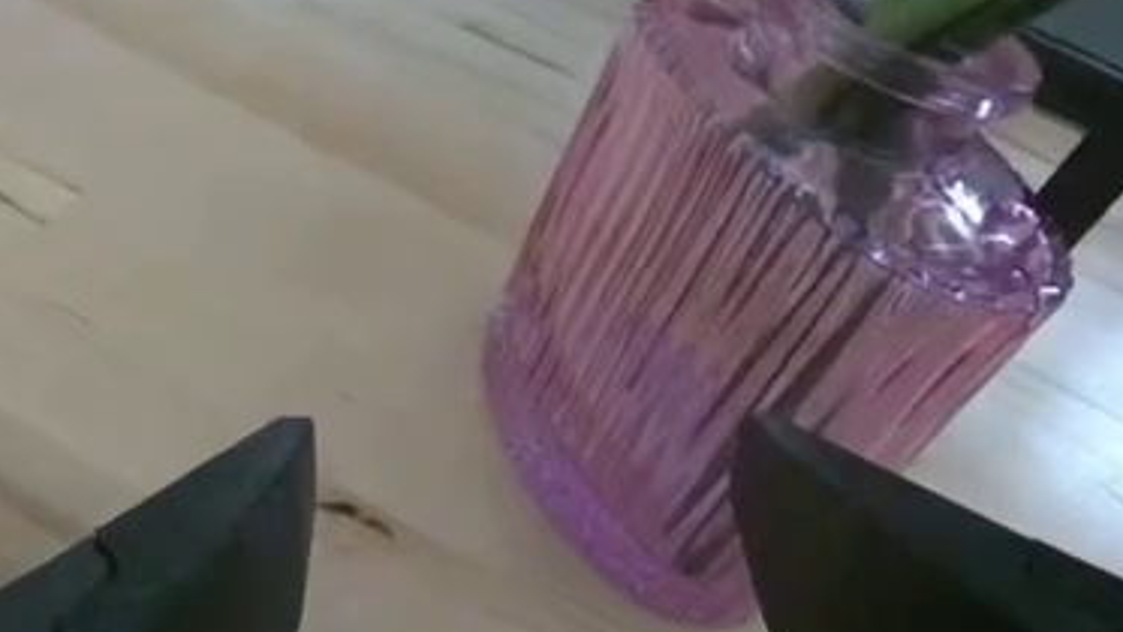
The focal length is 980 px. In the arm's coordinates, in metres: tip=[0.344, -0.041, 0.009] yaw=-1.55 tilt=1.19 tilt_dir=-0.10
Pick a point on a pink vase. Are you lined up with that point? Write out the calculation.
Pink vase: pixel (763, 281)
Where the gripper would land if lowered vertically: (439, 598)
Error right in the image: about 0.022 m
Error up in the image: about 0.015 m
Image right, in the arm's axes = (cos(yaw), sin(yaw)) = (cos(-1.55), sin(-1.55)) = (0.021, -1.000)
Image up, in the arm's axes = (-sin(yaw), cos(yaw)) = (1.000, 0.021)
Move = error right * image right + error up * image up = 0.022 * (0.021, -1.000) + 0.015 * (1.000, 0.021) = (0.015, -0.022) m
Target = tip + move = (0.344, -0.041) + (0.015, -0.022) = (0.359, -0.063) m
Distance to move = sqrt(0.015^2 + (-0.022)^2) = 0.027 m
Lined up (within 0.02 m)? 0.027 >= 0.02, so no
